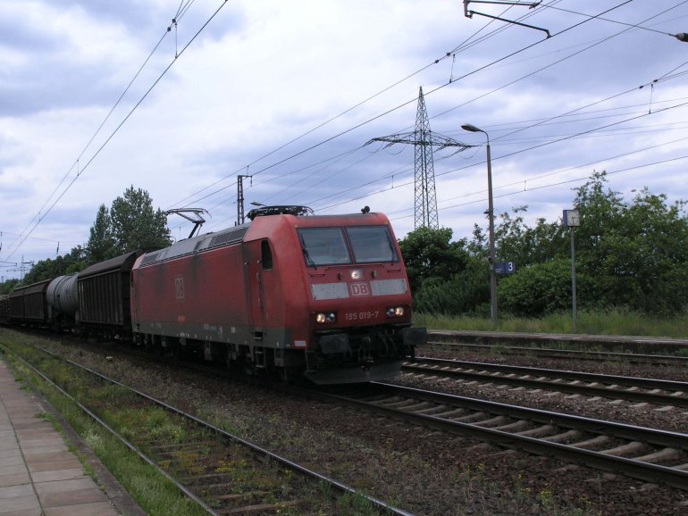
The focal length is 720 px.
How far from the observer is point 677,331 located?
18973 mm

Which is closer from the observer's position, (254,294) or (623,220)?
(254,294)

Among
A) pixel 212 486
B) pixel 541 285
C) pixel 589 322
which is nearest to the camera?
pixel 212 486

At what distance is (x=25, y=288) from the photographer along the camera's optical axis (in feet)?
153

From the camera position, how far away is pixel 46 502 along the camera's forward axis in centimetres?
580

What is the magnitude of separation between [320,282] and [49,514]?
20.7 feet

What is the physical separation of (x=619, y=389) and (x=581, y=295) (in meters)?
18.1

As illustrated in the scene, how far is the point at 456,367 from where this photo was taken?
51.3 feet

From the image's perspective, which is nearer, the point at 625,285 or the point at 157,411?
the point at 157,411

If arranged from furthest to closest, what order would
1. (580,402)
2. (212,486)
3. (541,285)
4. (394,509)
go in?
(541,285) → (580,402) → (212,486) → (394,509)

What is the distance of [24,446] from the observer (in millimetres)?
8067

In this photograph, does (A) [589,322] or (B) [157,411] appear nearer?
(B) [157,411]

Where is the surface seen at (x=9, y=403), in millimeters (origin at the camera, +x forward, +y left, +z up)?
(11840, 5532, -2402)

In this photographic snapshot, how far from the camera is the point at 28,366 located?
19.7 metres

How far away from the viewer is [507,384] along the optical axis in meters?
12.4

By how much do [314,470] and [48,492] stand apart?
2397 mm

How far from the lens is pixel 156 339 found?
20.0 meters

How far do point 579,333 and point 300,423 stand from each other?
13707 millimetres

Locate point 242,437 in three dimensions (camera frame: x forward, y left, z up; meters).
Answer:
(8.84, 1.25, -2.22)

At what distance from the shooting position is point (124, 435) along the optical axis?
9.43 metres

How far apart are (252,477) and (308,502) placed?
105 cm

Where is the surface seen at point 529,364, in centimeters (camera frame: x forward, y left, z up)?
(1539, -395, -228)

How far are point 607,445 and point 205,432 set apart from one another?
4.87 metres
